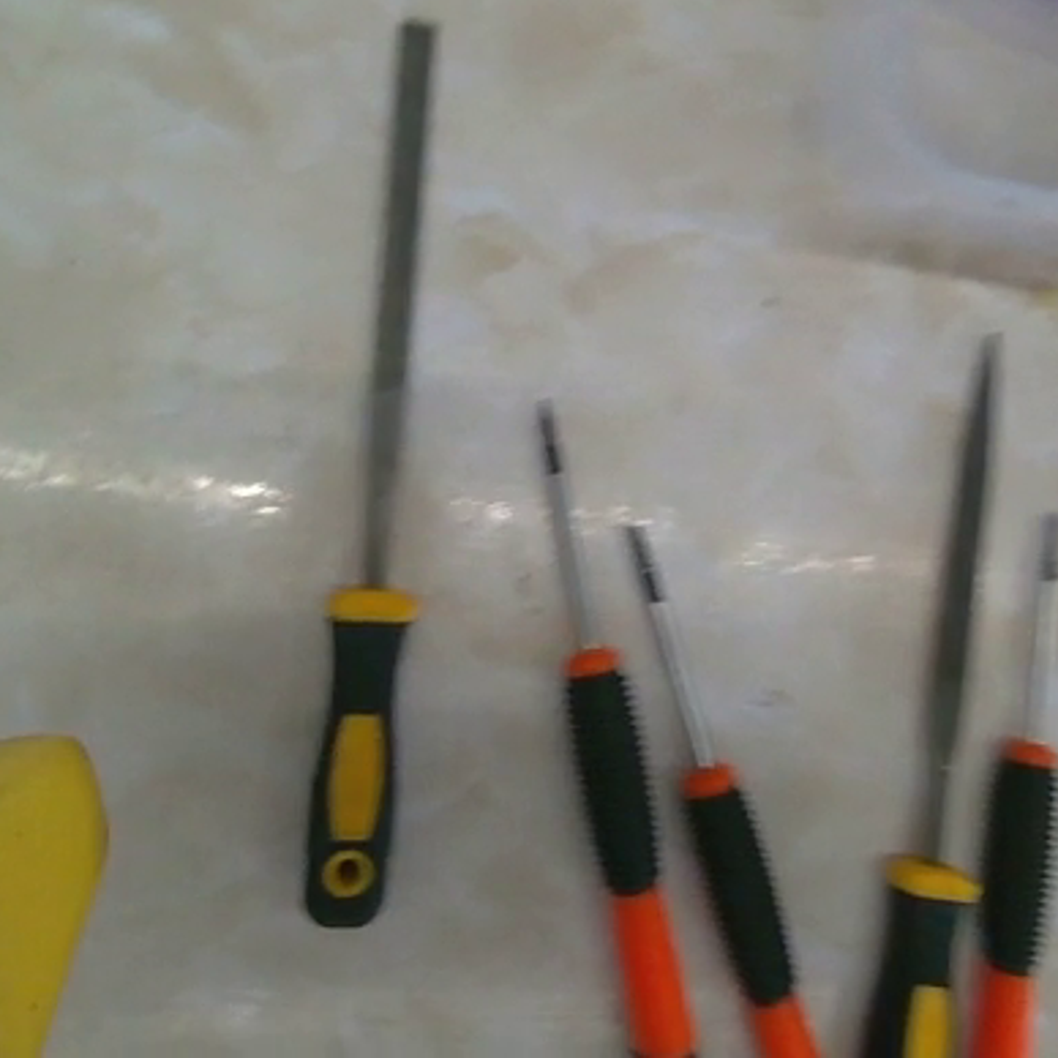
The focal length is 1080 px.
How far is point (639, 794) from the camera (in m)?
0.21
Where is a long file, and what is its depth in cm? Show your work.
Pixel: (358, 745)
Edge pixels: (344, 924), (427, 25)
Size in the image = sqrt((427 - 344)^2 + (924 - 25)^2) = 903 px
Actual size ≈ 17.4 cm
Distance from the camera = focal length * actual size / size in the image = 1080 * 17.4 / 903 = 20.8 cm
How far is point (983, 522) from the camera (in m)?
0.24
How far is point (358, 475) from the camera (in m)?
0.21
